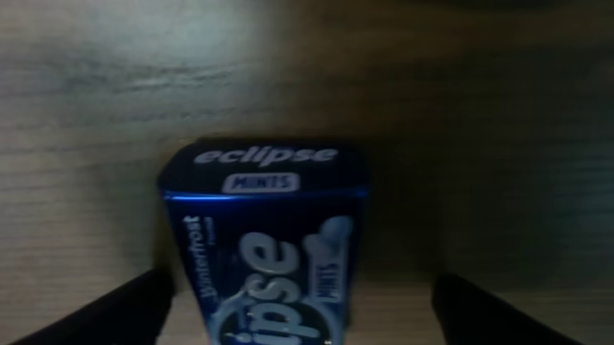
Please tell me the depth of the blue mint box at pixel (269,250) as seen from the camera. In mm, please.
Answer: roughly 61 millimeters
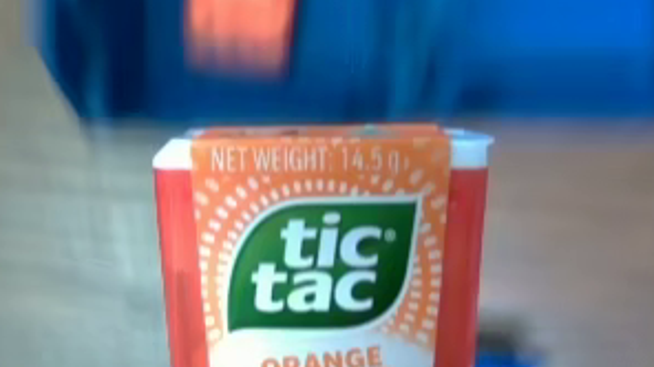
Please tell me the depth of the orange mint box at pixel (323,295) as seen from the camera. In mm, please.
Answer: roughly 78 millimeters
